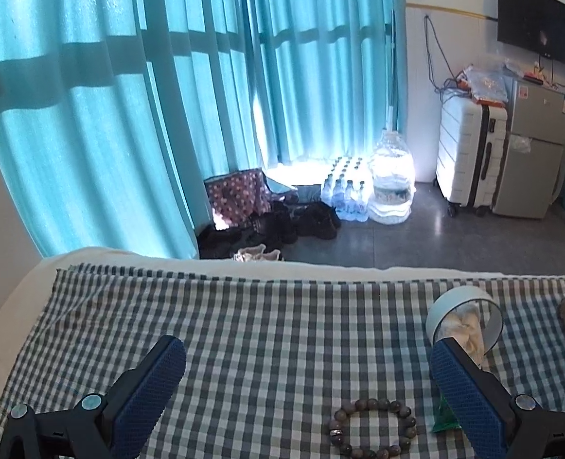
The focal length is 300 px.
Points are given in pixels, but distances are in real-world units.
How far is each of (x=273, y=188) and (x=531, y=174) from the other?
153.2 centimetres

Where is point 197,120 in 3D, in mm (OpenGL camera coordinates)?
(-418, 532, -1360)

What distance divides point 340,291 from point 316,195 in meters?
1.324

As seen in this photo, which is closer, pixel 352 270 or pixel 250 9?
pixel 352 270

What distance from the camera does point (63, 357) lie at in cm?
32.6

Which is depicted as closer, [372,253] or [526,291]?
[526,291]

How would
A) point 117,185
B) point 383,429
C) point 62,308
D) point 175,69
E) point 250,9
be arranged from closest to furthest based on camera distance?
1. point 383,429
2. point 62,308
3. point 117,185
4. point 175,69
5. point 250,9

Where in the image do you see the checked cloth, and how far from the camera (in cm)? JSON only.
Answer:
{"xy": [246, 334], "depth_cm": 33.7}

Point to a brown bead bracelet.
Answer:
(372, 427)

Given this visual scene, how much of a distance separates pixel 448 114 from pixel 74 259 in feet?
5.724

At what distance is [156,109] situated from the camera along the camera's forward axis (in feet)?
3.097

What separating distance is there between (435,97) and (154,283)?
1.791 metres

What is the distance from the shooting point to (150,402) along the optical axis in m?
0.076

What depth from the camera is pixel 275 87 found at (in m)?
1.806

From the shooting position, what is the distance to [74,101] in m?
0.625

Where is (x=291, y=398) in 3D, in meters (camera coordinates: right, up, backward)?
(0.006, -0.168, -0.266)

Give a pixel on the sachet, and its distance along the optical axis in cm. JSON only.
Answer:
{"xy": [445, 416], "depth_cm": 20.8}

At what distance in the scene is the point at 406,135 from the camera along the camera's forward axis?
171.2 cm

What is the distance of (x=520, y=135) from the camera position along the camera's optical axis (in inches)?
44.13

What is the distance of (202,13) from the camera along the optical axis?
1157mm
